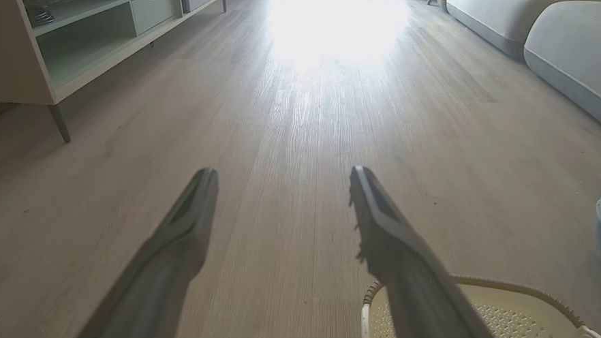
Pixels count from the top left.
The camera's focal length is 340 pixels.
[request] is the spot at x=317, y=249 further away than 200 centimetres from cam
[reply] No.
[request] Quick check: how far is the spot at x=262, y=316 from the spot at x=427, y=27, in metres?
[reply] 2.288 metres.
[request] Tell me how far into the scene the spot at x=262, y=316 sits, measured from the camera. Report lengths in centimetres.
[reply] 61.1 centimetres.
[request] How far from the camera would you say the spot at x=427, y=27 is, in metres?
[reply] 2.266 metres.
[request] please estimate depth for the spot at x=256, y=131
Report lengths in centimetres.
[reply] 110.2 centimetres.
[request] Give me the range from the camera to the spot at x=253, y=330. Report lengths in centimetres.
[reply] 59.1 centimetres.
